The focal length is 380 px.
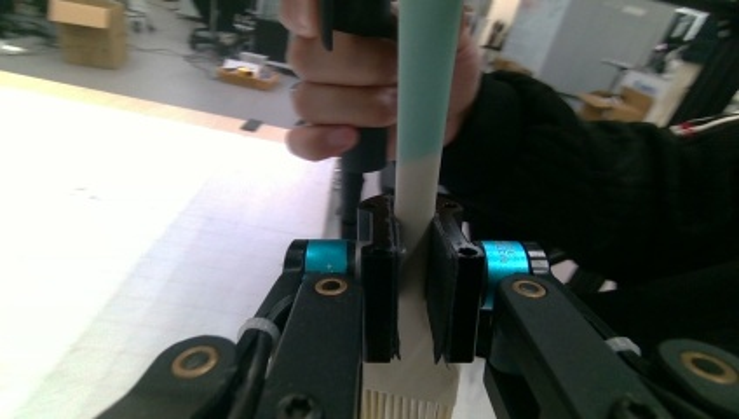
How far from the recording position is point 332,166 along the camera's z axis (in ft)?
1.533

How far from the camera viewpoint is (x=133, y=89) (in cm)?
222.3

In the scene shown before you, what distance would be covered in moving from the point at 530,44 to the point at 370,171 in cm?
389.7

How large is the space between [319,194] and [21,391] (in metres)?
0.269

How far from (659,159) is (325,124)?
24.6 cm

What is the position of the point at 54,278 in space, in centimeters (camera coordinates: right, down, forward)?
(-20.0, 4.4, 23.8)

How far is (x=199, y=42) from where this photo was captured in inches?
134.53

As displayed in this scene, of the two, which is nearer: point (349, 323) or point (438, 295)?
point (349, 323)

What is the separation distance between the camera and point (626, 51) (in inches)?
124.50

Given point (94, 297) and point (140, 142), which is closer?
point (94, 297)

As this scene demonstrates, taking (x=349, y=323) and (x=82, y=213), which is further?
(x=82, y=213)

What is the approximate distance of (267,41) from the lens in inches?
127.05

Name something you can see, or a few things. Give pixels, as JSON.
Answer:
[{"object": "teal handle", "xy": [427, 89]}]

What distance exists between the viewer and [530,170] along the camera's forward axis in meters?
0.241

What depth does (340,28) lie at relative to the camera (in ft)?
0.459

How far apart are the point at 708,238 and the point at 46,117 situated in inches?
24.43

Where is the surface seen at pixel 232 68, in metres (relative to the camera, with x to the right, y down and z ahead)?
(-0.983, -1.005, 2.700)

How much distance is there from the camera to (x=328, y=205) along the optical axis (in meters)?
0.387
